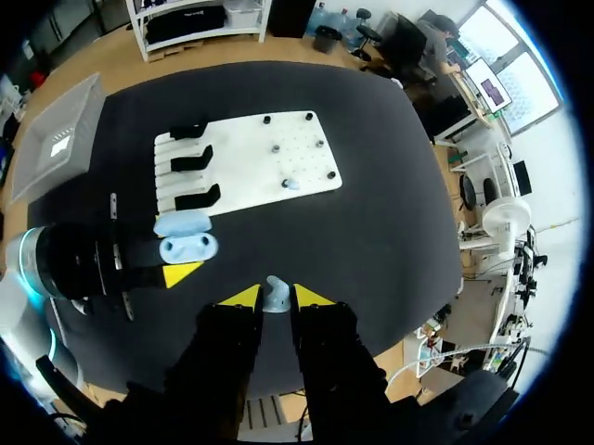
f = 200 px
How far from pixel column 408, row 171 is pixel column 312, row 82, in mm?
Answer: 295 mm.
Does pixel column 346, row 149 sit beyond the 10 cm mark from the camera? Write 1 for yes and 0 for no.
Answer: 1
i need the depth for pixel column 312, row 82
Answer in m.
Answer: 0.361 m.
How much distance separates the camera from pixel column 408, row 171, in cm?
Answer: 37.6 cm.
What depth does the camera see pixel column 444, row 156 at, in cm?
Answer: 160.5 cm.
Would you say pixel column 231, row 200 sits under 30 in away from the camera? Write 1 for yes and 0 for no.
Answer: 1
